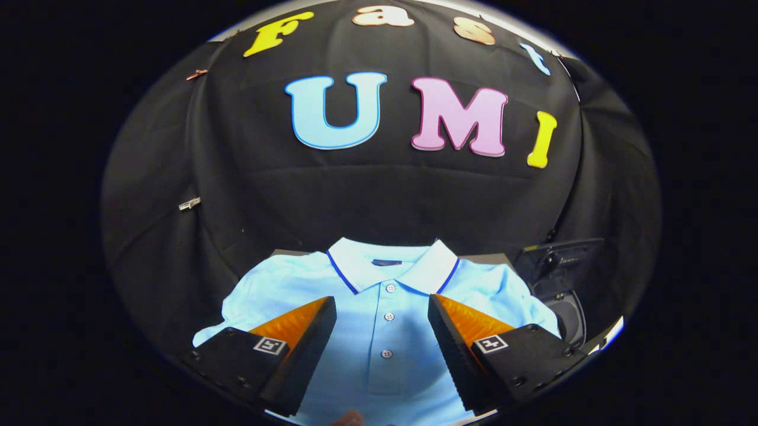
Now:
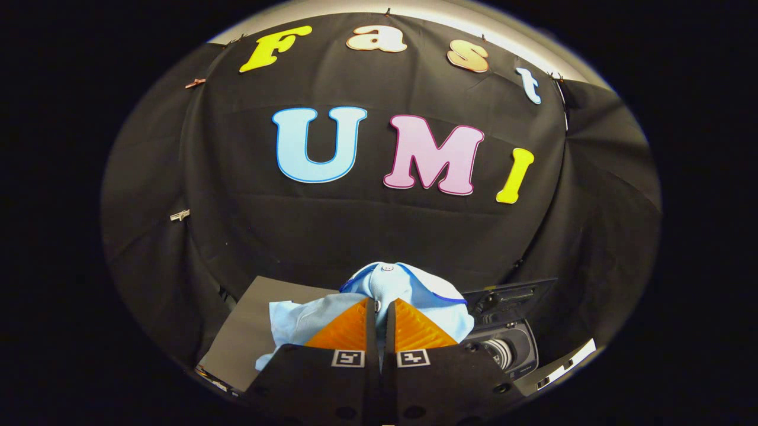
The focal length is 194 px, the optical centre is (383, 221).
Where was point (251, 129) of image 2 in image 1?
[262, 105]
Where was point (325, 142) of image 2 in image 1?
[346, 107]
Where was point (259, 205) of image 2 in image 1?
[276, 181]
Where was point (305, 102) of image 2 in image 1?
[319, 71]
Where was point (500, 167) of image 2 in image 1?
[527, 129]
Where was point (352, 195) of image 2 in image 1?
[380, 160]
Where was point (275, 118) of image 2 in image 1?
[288, 89]
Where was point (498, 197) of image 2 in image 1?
[529, 160]
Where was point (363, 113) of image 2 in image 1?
[383, 78]
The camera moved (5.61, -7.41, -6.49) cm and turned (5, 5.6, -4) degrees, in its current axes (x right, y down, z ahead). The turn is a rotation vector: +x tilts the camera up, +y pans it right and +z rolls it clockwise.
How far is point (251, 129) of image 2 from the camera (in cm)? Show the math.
Match in image 1: (262, 105)
Lens distortion: too large to triangulate
Depth by eye ≈ 52.4 cm
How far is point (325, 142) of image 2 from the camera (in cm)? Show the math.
Match in image 1: (346, 107)
Lens distortion: too large to triangulate
Depth by eye ≈ 60.4 cm
